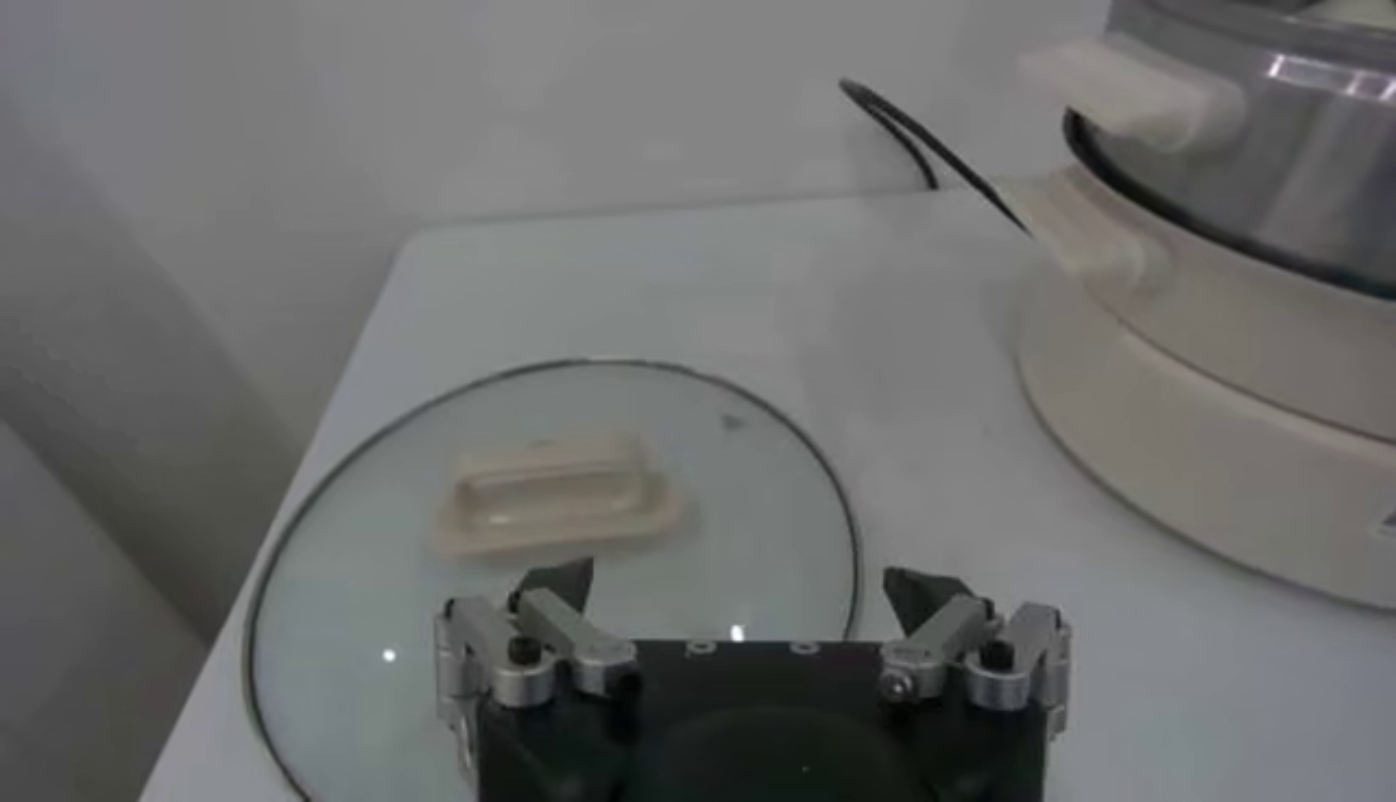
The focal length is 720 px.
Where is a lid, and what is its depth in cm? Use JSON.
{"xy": [744, 572], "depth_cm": 33.0}
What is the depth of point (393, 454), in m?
0.389
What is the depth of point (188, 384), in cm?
65.6
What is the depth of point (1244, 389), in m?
0.293
